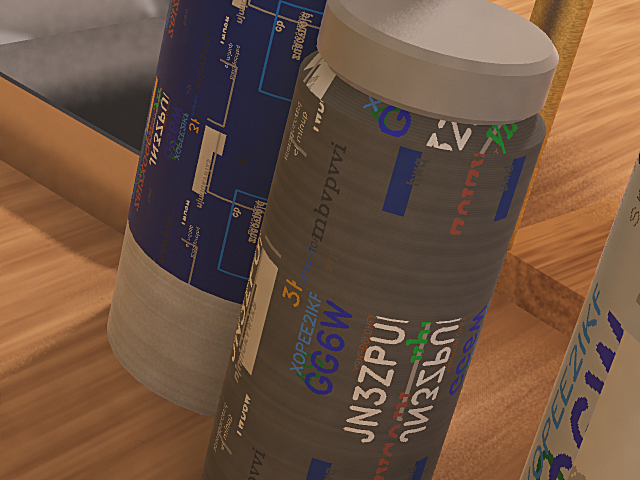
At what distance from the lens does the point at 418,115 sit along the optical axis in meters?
0.325

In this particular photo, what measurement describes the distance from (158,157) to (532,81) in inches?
5.20

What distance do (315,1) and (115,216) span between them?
171 millimetres

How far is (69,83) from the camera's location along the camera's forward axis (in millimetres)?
624

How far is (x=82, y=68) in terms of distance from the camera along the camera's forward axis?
0.642 m

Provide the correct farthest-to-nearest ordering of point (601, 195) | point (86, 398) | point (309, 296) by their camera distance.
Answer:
point (601, 195), point (86, 398), point (309, 296)

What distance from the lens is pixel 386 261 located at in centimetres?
33.7

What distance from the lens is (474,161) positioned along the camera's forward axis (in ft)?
1.073

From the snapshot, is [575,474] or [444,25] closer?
[575,474]

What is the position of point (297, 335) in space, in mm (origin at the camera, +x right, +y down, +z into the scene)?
(-5, 23, 352)

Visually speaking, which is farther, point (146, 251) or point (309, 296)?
point (146, 251)

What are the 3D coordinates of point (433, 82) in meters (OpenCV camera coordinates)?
(0.025, -0.034, 0.319)

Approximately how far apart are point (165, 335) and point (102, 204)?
0.108 meters

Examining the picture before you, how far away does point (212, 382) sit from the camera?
0.430 metres

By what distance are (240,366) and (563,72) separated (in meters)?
0.196

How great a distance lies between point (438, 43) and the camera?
12.76 inches

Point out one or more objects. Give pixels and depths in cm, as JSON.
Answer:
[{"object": "jar", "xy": [381, 240], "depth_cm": 33.5}]

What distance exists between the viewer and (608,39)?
2.894 ft
